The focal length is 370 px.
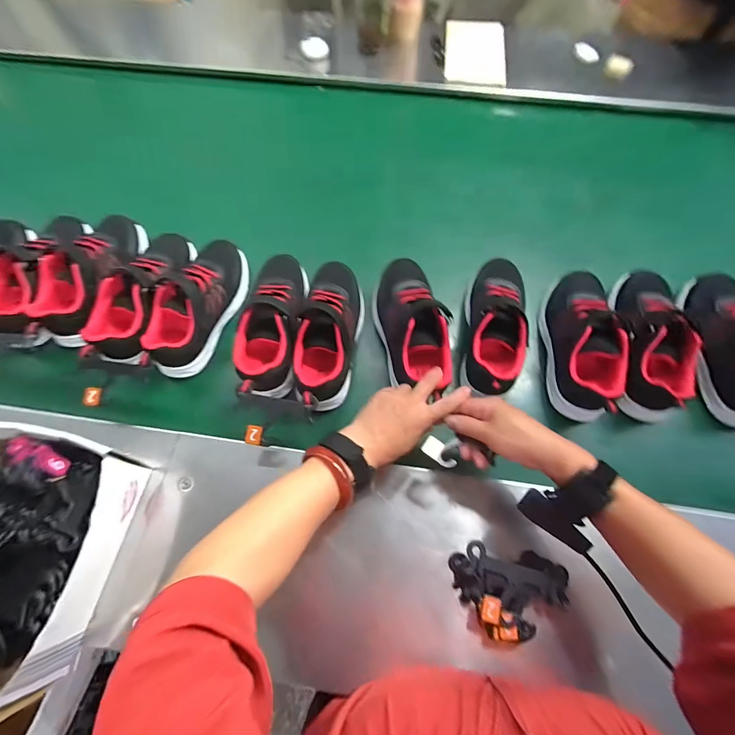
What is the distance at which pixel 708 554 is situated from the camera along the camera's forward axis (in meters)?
0.305

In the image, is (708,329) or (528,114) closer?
(708,329)

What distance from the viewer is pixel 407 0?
0.774m

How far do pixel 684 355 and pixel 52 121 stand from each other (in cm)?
212.6

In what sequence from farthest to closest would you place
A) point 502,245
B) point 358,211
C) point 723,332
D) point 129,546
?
point 502,245
point 358,211
point 723,332
point 129,546

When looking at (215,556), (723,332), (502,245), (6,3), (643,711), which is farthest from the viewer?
(6,3)

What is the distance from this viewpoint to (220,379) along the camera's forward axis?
0.572 metres

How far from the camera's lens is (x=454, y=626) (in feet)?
1.355

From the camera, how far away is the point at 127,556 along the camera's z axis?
433mm

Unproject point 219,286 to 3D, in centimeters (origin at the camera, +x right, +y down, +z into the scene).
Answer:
(-22.2, -12.1, 54.6)

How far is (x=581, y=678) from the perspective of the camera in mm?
380

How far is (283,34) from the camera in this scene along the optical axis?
6.033ft

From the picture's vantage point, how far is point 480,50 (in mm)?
819

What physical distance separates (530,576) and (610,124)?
3.558 feet

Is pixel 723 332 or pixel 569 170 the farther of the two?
pixel 569 170

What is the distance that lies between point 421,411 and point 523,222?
2.514 feet

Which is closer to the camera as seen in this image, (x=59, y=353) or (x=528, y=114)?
(x=59, y=353)

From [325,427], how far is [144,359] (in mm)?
254

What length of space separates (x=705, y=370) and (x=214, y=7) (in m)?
2.119

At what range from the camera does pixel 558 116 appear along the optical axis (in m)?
0.853

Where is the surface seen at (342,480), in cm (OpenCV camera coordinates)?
(-2.5, 11.1, 35.8)

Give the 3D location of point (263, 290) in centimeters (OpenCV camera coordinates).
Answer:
(-14.8, -11.0, 52.3)

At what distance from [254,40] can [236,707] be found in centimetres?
231.2
